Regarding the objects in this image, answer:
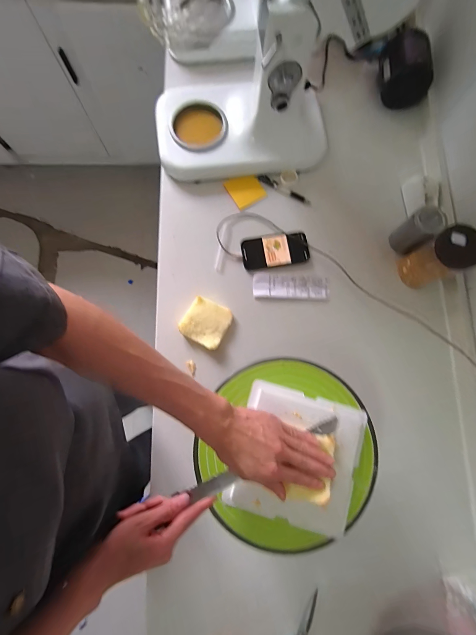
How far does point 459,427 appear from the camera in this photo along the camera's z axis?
619 mm

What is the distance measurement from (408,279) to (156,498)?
634 mm

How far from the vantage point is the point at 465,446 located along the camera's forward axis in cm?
60.1

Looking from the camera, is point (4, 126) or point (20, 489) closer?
point (20, 489)

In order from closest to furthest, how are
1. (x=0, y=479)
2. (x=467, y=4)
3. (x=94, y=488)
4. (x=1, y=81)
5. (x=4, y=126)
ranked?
(x=0, y=479), (x=94, y=488), (x=467, y=4), (x=1, y=81), (x=4, y=126)

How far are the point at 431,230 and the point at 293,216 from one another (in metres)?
0.279

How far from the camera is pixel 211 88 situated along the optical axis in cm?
70.8

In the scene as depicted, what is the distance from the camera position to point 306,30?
483 millimetres

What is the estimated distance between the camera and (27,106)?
1.197 metres

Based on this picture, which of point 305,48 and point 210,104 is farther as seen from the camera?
point 210,104

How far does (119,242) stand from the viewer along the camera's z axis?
173.4 cm

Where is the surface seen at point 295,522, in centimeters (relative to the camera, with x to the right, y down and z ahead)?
(8.7, 31.4, 46.0)

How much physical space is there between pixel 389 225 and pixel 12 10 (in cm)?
125.2

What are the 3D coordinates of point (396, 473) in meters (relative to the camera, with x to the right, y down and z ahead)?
(0.346, 0.340, 0.654)

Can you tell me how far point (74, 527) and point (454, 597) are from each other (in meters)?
0.666

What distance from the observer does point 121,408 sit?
1.759 feet

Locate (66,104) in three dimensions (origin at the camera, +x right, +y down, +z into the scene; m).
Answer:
(-0.685, -0.851, 1.201)

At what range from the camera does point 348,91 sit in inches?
30.70

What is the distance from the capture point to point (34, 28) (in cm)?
93.7

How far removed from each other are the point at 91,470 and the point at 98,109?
137.1 centimetres

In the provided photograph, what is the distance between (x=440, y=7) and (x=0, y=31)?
1.261m

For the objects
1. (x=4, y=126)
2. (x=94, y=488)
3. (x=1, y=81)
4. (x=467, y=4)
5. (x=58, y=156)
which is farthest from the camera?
(x=58, y=156)

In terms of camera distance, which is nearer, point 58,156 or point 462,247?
point 462,247
